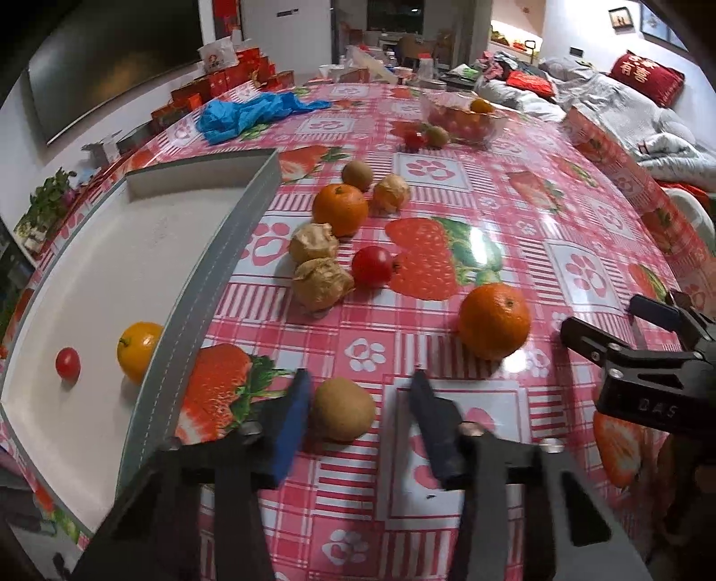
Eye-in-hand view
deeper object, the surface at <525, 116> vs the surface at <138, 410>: The surface at <525, 116>.
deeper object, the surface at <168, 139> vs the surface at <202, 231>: The surface at <168, 139>.
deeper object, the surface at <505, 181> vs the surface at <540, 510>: The surface at <505, 181>.
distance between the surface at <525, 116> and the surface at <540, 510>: 28.7 inches.
